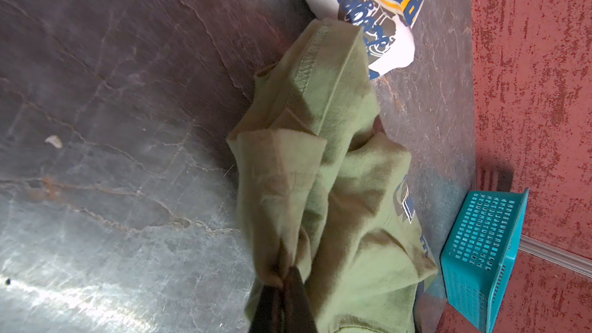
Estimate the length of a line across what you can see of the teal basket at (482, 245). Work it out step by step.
Physical size ~ 32.6 cm
Edge pixels: (460, 312), (499, 192)
Size in pixels = sqrt((499 - 460)**2 + (312 - 192)**2) = 126 px
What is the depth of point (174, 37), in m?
0.13
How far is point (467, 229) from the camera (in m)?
0.59
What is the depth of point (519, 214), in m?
0.54
